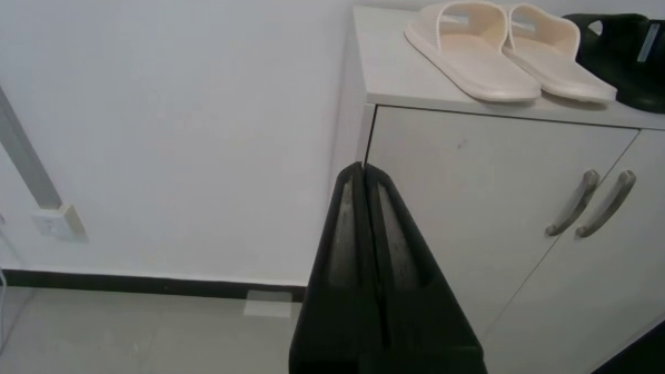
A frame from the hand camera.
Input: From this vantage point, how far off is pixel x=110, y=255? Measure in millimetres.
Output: Roughly 910 mm.
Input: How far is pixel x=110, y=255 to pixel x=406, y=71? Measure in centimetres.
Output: roughly 89.4 cm
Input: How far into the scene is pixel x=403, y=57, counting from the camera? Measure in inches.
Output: Roughly 15.4 in.
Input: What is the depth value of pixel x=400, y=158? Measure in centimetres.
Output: Around 36.7 cm.
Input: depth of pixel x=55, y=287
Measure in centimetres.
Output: Close to 97.0 cm.
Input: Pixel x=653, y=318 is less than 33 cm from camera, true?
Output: No.
